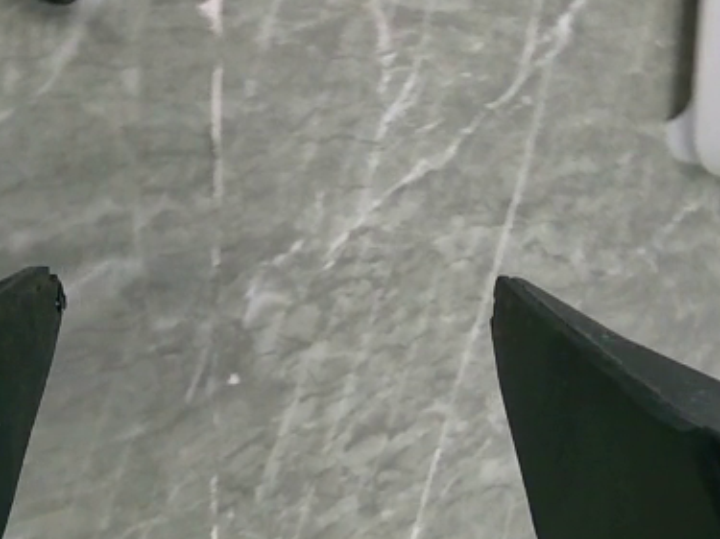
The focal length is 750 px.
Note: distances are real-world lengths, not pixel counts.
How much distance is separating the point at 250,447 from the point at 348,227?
111mm

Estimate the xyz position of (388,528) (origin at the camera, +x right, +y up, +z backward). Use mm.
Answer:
(14, -134, -405)

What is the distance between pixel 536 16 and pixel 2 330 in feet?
1.25

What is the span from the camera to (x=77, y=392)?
0.950 feet

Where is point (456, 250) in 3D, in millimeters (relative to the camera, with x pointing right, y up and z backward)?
(51, 11, -410)

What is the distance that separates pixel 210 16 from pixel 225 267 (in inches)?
4.20

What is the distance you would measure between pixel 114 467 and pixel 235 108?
0.511 ft

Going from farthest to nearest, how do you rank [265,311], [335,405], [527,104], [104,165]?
[527,104]
[335,405]
[265,311]
[104,165]

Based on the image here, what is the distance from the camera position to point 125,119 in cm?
28.5

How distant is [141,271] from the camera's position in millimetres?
299

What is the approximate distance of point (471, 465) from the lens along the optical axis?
440 millimetres

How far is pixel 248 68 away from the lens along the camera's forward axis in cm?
31.6

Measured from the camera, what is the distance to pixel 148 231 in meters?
0.30

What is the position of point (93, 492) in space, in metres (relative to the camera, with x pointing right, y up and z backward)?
(-0.106, -0.088, -0.300)

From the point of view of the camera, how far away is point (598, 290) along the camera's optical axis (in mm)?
496

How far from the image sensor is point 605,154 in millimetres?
483

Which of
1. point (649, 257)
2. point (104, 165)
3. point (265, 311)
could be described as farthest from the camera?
point (649, 257)

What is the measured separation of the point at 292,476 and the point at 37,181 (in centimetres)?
18.2

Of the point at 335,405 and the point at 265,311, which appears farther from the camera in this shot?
the point at 335,405

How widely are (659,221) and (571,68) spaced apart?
14.3 cm

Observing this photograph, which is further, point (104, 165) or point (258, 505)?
point (258, 505)

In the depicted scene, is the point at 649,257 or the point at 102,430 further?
the point at 649,257

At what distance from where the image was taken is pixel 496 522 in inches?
18.12
